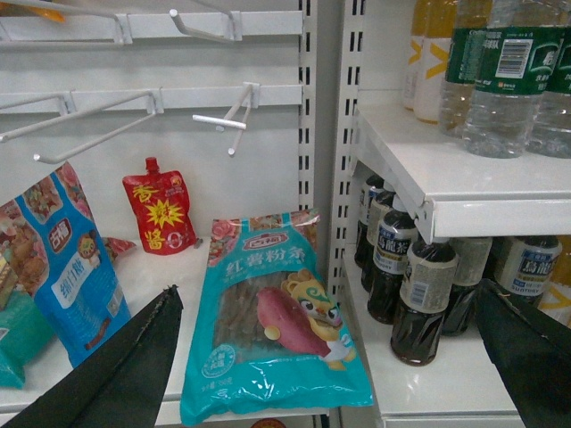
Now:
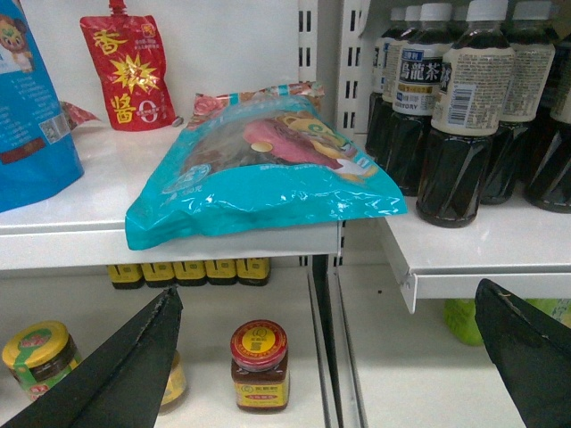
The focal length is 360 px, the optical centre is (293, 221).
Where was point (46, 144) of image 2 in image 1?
[111, 318]
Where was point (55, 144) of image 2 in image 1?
[116, 315]
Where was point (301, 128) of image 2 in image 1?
[300, 296]
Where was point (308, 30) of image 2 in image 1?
[306, 168]
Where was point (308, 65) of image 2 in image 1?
[306, 193]
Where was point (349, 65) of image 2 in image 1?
[341, 193]
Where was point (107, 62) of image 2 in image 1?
[143, 207]
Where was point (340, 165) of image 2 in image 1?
[328, 350]
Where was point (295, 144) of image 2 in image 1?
[296, 325]
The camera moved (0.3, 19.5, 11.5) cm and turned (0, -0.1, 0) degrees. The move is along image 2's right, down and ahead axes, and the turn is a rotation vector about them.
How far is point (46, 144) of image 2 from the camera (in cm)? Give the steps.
Match in image 1: (111, 318)
Lens distortion: small
Without the rotation = (111, 318) rotated by (0, 0.1, 0) degrees = (112, 318)
Parallax in y = 318 - 144 = 174 px
Pixels from centre = 318 - 221 = 97 px
Depth = (focal length × move down - pixels from centre × move ahead) / parallax = (360 × 19.5 - 97 × 11.5) / 174 = (7020 - 1115.5) / 174 = 5904.5 / 174 = 33.9 cm
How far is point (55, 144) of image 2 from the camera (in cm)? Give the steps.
Match in image 1: (116, 315)
Lens distortion: small
Without the rotation = (116, 315) rotated by (0, 0.1, 0) degrees = (117, 315)
Parallax in y = 315 - 144 = 171 px
Pixels from centre = 315 - 221 = 94 px
Depth = (focal length × move down - pixels from centre × move ahead) / parallax = (360 × 19.5 - 94 × 11.5) / 171 = (7020 - 1081) / 171 = 5939 / 171 = 34.7 cm
